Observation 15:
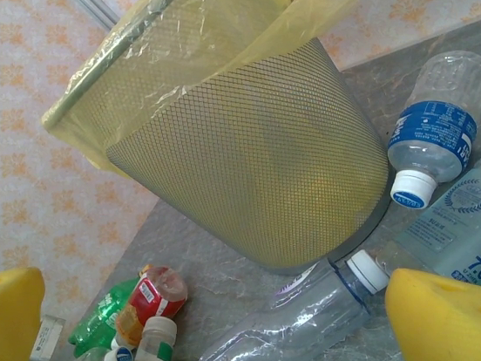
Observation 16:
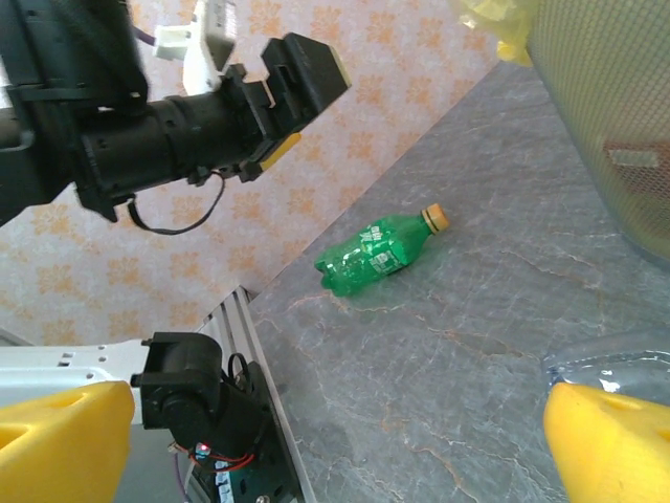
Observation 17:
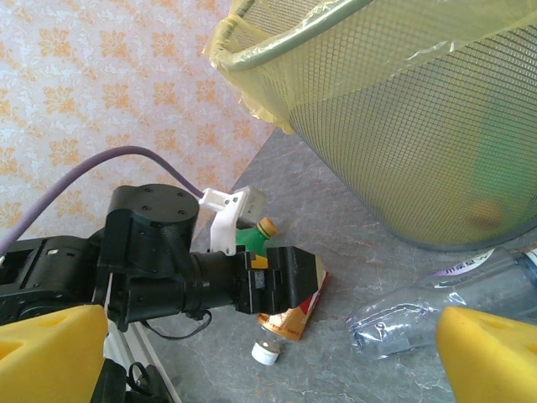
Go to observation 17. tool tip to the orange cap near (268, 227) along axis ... 36 centimeters.
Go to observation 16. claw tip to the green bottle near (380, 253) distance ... 36 centimeters.
